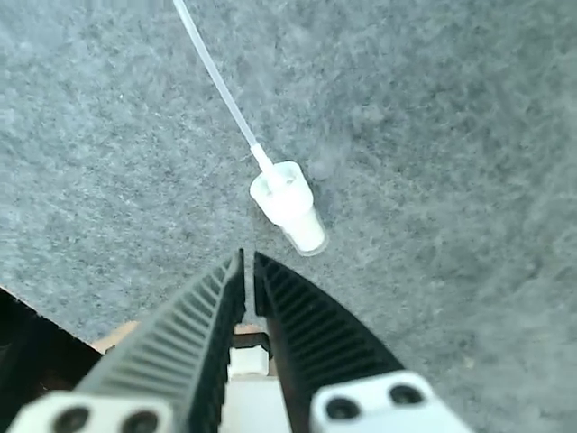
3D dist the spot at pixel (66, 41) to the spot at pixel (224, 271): 10 centimetres.
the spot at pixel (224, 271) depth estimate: 12 centimetres.
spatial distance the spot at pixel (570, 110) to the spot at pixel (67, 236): 22 centimetres.
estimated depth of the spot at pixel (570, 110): 16 centimetres.
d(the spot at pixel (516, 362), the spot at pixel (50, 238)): 27 centimetres.
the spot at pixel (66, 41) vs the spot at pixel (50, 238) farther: The spot at pixel (50, 238).
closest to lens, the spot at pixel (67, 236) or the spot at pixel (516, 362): The spot at pixel (67, 236).
